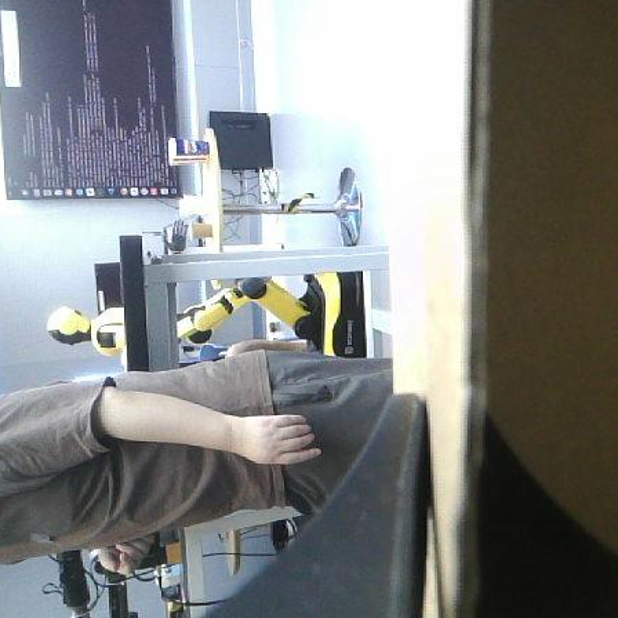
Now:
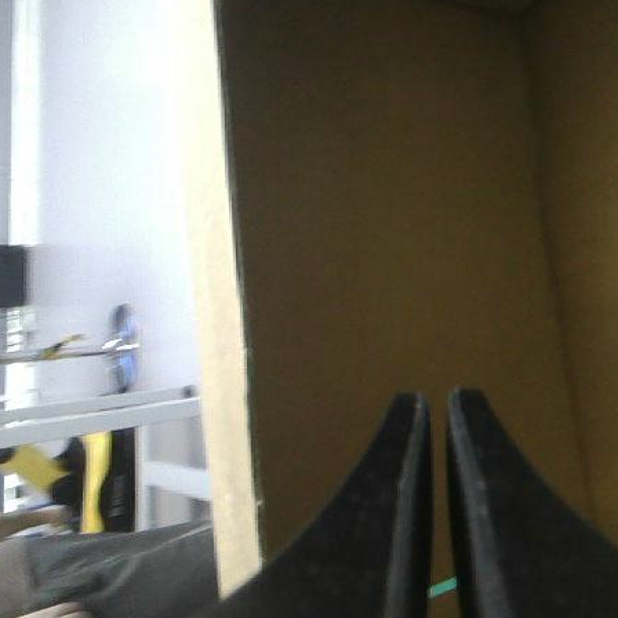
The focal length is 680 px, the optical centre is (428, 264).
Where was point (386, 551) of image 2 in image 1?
on the gripper
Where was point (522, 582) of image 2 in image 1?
on the gripper
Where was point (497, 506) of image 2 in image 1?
on the gripper
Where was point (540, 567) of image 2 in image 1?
on the gripper
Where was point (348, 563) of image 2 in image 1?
on the gripper
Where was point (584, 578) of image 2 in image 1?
on the gripper
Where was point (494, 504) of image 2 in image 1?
on the gripper
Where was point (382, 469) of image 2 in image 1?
on the gripper
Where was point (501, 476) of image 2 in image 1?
on the gripper
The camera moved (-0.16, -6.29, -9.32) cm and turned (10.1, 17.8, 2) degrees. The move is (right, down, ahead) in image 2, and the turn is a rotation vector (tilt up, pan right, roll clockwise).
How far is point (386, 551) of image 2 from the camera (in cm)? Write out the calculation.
Same point in image 1: it moves with the camera, so can't triangulate
Estimated depth ≈ 7.1 cm
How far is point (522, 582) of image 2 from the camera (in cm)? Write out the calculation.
Same point in image 1: it moves with the camera, so can't triangulate
Estimated depth ≈ 6.4 cm
